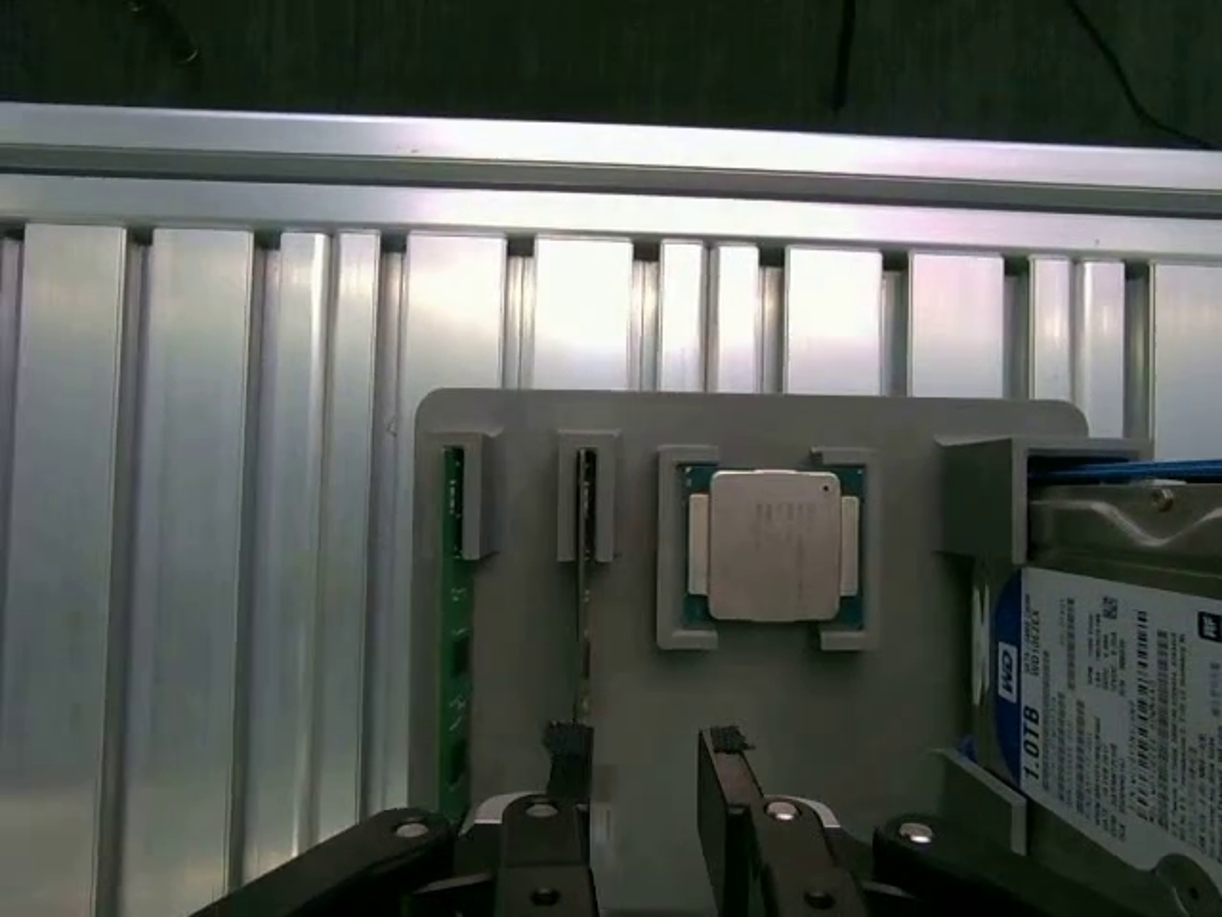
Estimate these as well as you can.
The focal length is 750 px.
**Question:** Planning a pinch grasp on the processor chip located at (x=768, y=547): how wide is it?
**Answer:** 0.037 metres.

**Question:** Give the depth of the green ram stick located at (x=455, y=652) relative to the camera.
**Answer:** 0.210 metres.

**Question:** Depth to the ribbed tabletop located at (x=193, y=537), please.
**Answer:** 0.227 metres.

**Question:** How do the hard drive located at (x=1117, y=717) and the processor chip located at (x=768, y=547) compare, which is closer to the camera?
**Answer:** The hard drive.

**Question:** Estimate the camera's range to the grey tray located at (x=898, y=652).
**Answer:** 0.228 metres.

